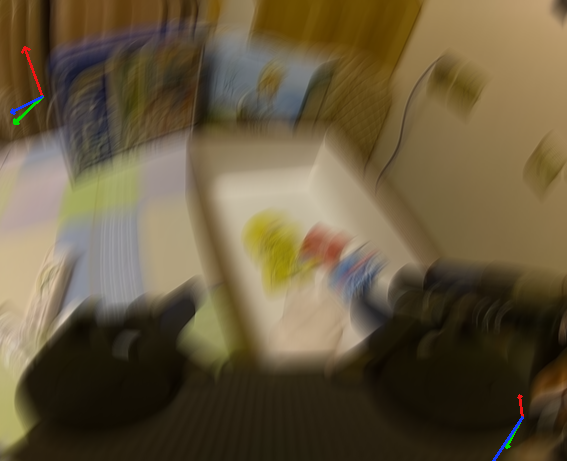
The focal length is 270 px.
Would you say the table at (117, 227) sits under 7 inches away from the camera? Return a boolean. false
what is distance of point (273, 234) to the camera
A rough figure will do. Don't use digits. fifteen inches
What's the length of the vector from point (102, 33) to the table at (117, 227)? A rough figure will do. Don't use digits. forty-eight inches
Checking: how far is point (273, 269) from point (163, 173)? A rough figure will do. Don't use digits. ten inches
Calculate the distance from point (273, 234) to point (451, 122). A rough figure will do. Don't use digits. twenty-five inches
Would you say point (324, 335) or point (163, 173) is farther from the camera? point (163, 173)
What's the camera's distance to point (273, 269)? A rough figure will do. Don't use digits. fourteen inches
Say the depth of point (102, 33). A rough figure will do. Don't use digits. thirty-two inches
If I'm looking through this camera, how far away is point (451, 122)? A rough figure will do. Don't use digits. twenty-four inches
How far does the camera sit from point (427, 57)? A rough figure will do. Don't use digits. twenty-three inches
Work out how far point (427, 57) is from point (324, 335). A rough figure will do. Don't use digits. thirty-two inches
